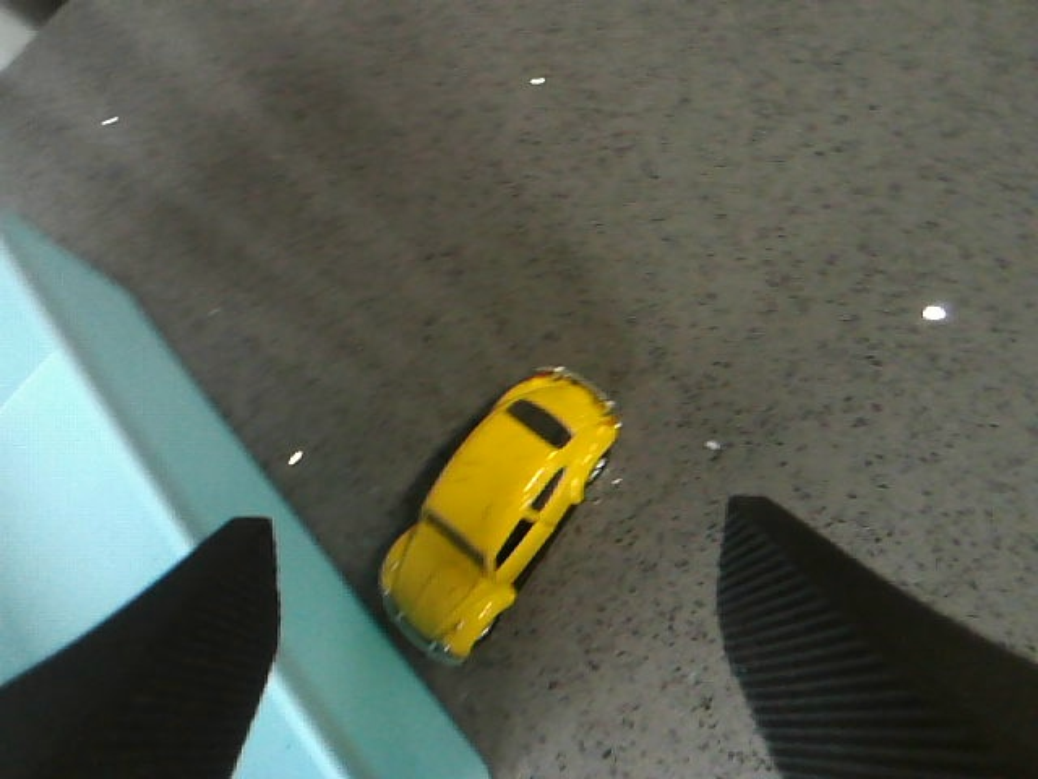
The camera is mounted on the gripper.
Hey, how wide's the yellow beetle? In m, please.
Width-wise, the yellow beetle comes in at 0.047 m.

